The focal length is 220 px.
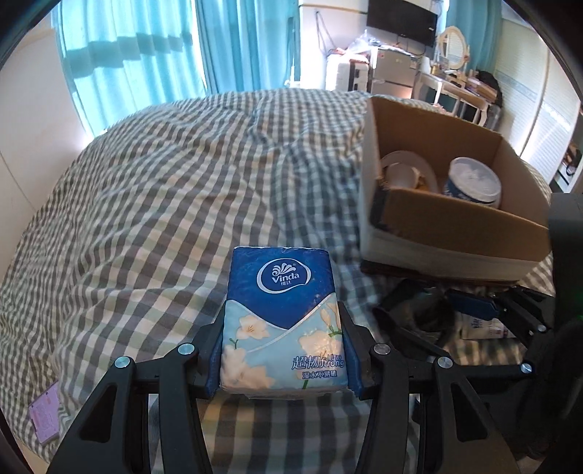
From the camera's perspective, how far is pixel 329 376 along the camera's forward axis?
0.074m

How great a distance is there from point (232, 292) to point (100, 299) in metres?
0.113

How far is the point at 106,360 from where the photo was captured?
8.9 cm

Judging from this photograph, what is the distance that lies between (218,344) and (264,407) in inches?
2.31

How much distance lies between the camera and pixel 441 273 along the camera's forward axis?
0.554 ft

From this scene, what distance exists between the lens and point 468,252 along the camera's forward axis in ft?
0.445

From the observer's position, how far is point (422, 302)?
162mm

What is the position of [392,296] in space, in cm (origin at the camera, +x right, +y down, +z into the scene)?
(9.7, 4.1, 18.0)

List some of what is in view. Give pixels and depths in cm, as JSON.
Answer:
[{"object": "tissue pack", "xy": [282, 321], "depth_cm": 8.7}]

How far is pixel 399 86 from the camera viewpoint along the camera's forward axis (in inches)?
52.12

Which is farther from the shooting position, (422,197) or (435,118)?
(435,118)

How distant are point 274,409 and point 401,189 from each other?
14.9 centimetres

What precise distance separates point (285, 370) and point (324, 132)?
1.189 ft

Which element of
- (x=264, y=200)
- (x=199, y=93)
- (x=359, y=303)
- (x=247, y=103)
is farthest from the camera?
(x=199, y=93)

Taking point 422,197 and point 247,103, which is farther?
point 247,103

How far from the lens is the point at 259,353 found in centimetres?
7.7

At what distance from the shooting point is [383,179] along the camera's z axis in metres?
0.127

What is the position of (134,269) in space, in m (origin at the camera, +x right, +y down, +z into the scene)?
(-0.106, 0.014, 0.135)
